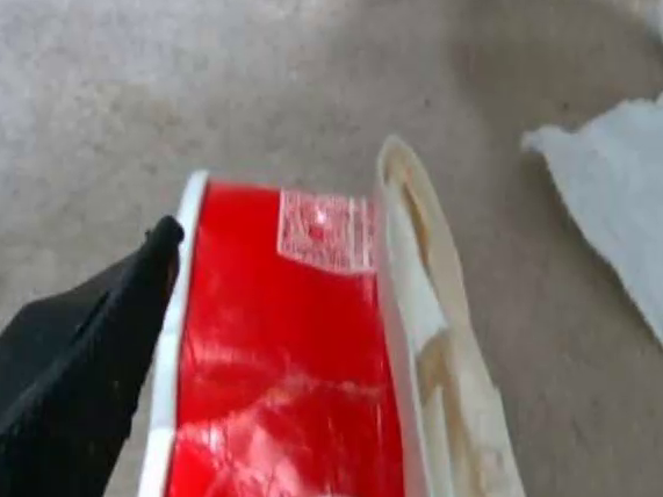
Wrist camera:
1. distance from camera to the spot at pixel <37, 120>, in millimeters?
262
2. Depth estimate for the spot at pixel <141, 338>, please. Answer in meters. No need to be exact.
0.11
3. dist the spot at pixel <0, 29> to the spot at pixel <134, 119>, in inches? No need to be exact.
3
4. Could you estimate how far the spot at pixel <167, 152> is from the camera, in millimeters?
254
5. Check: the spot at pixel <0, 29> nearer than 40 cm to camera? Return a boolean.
True
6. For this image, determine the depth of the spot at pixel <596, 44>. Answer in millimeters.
317
